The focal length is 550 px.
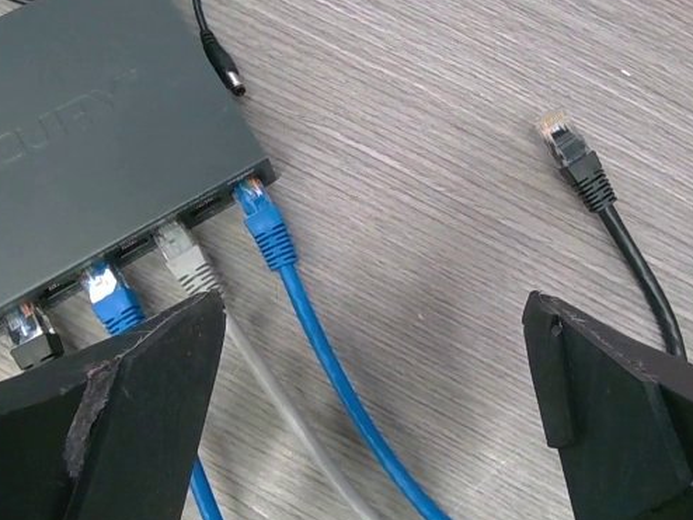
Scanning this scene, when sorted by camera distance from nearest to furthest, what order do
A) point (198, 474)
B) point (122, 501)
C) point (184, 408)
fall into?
point (122, 501) → point (184, 408) → point (198, 474)

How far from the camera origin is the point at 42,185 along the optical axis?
0.195m

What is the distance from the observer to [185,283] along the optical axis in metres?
0.197

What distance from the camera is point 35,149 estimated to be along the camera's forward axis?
7.78 inches

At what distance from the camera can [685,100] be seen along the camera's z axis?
0.740 ft

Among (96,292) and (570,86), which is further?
(570,86)

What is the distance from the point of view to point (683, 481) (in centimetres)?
7.1

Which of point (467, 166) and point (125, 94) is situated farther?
point (467, 166)

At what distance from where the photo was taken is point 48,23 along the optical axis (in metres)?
0.206

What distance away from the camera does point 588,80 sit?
228 millimetres

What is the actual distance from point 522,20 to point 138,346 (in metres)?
0.211

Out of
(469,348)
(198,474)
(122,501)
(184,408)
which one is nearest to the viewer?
(122,501)

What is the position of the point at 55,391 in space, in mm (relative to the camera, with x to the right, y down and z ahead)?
(-42, 19, 83)

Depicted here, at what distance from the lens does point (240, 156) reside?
19.6 centimetres

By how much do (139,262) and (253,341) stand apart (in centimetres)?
5.3

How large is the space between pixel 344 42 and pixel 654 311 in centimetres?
16.8

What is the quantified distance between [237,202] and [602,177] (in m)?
0.139

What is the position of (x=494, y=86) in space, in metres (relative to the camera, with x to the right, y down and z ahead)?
(0.063, -0.074, 0.228)

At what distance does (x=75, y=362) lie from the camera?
0.319 feet

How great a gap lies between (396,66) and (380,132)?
31 millimetres

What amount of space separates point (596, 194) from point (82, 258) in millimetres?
188

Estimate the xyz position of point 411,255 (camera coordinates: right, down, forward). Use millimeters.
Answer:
(26, -2, 215)
